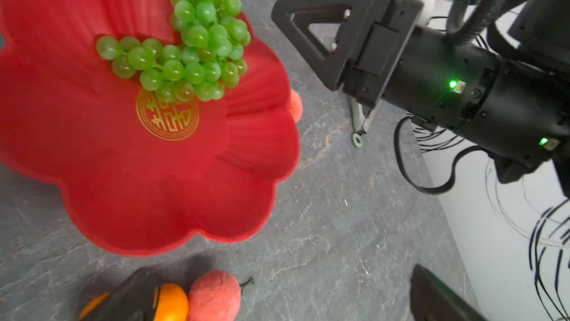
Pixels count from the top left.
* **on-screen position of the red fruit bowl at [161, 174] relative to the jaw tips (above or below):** Above.
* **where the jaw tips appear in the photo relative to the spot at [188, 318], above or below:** Above.
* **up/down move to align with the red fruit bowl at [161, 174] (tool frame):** 6.1 centimetres down.
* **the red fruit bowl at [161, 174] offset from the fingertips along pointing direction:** 13.6 centimetres.
